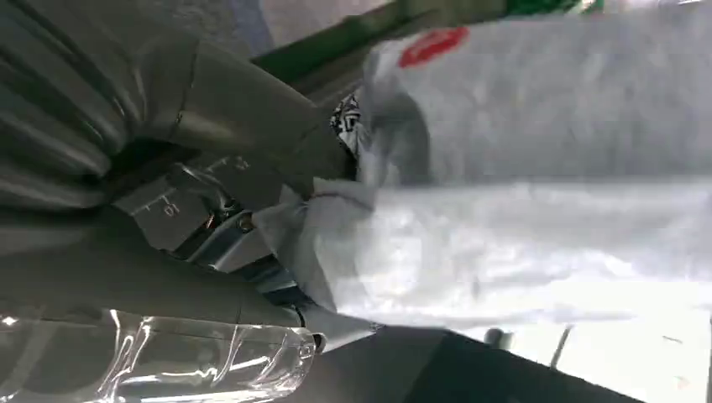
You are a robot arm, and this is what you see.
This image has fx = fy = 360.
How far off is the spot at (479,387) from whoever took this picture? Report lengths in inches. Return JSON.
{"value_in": 13.8}
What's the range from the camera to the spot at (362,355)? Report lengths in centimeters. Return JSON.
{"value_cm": 32.7}
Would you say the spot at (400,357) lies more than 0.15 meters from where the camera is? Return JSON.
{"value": true}
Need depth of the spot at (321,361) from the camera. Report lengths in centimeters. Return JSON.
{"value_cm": 28.6}
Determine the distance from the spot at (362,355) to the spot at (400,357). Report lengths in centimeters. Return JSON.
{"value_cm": 6.8}
